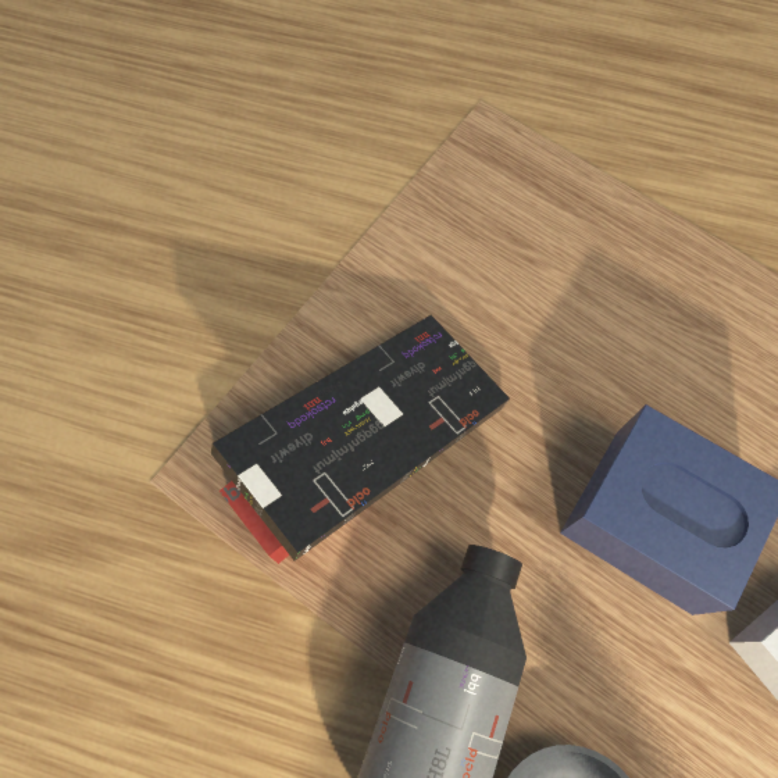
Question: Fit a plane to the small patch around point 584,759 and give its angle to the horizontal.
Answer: 57°

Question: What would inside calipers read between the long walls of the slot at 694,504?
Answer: 2.9cm

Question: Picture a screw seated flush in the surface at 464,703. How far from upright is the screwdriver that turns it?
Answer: 8°

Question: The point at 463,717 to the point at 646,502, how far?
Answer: 14.3cm

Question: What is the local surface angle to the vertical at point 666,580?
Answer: 0°

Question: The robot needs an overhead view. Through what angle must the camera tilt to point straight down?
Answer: 20°

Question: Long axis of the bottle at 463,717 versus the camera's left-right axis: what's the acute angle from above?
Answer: 70°

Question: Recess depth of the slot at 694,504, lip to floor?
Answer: 0.5cm

